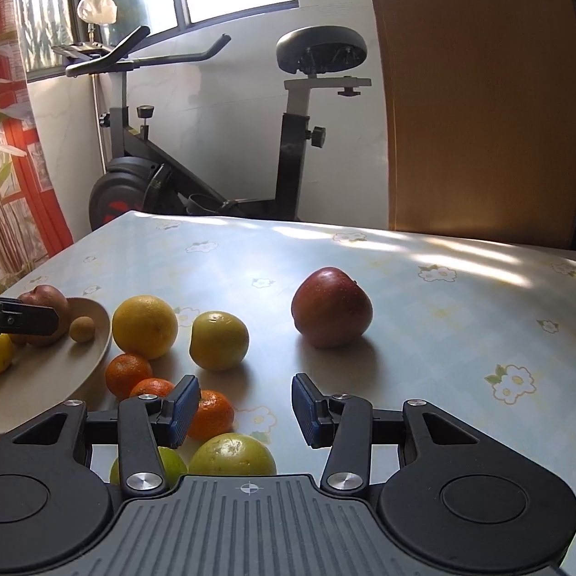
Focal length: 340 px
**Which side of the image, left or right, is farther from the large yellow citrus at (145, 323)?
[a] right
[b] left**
a

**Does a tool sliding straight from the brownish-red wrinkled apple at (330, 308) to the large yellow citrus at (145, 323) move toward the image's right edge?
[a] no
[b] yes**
a

